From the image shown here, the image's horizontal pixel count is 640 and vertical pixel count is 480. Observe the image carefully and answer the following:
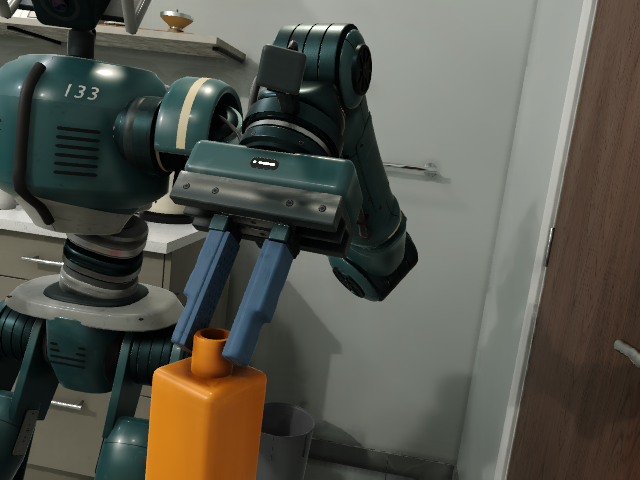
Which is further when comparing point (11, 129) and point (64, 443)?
point (64, 443)

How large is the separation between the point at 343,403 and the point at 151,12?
5.335 ft

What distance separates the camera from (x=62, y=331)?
3.060ft

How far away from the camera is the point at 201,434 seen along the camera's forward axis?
308 millimetres

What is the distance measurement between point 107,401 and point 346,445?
3.148 ft

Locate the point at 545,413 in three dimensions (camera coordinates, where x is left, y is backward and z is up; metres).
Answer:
(-0.462, -1.163, -0.356)

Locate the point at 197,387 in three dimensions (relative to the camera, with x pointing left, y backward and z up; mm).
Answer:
(67, -312, -81)

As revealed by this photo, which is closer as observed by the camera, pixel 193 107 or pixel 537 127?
pixel 193 107

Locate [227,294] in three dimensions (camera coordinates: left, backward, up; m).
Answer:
(0.354, -2.170, -0.208)

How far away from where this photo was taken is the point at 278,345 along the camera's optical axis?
219.2 cm

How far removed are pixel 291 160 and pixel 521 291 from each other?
1303mm

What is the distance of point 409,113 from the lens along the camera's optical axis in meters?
1.987

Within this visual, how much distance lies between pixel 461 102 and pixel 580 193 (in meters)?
0.899

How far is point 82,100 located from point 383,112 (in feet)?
4.500

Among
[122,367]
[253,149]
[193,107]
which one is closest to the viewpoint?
[253,149]

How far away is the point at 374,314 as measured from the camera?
6.942 feet

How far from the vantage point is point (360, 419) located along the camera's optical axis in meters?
2.188

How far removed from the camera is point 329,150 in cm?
37.6

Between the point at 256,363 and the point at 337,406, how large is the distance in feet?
1.166

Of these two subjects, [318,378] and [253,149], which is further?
[318,378]

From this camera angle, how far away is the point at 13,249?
5.377ft

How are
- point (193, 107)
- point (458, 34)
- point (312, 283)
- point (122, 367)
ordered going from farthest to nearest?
1. point (312, 283)
2. point (458, 34)
3. point (122, 367)
4. point (193, 107)

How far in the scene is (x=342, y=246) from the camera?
1.178 ft
